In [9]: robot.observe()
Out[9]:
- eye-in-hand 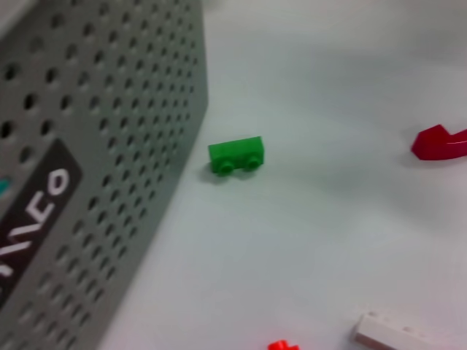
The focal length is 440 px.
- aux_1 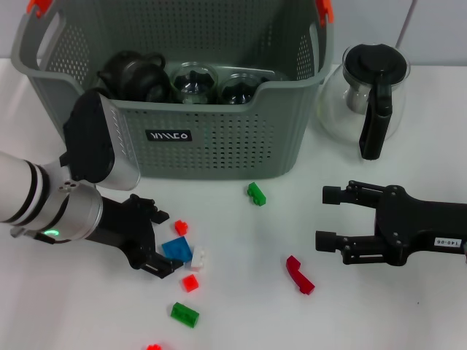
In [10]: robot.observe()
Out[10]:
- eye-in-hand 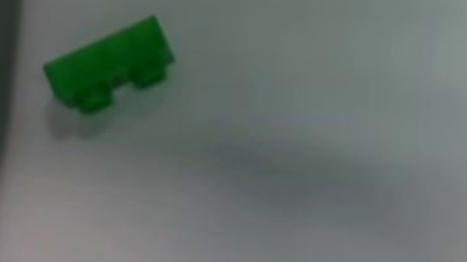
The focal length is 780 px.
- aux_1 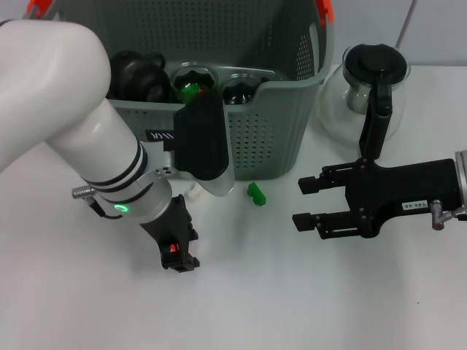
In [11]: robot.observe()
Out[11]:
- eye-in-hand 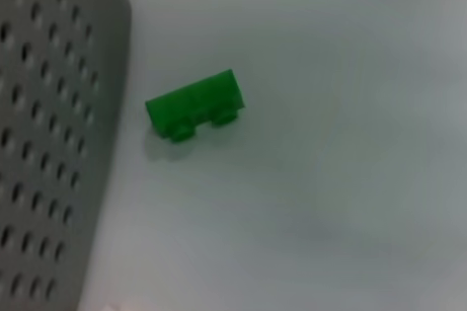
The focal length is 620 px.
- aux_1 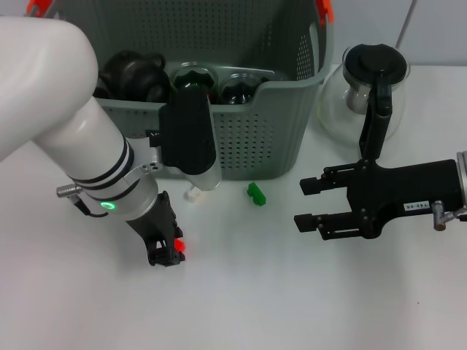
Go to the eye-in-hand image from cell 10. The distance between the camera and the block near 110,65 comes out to 0.200 m.
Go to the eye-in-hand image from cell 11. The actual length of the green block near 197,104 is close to 0.032 m.
